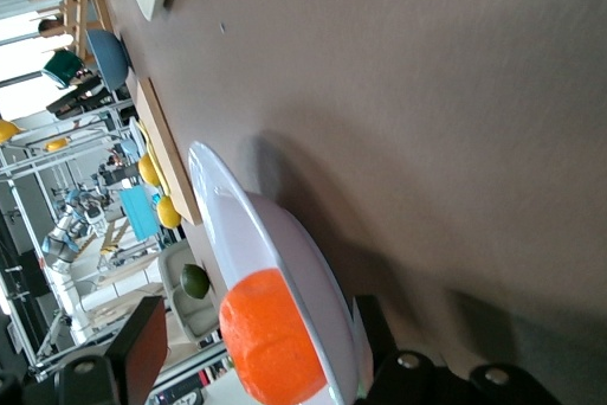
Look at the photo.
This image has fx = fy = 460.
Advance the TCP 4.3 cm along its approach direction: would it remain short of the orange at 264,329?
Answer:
yes
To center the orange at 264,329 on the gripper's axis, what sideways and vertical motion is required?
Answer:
left 0.1 cm, down 4.0 cm
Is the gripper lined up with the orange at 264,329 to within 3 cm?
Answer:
no
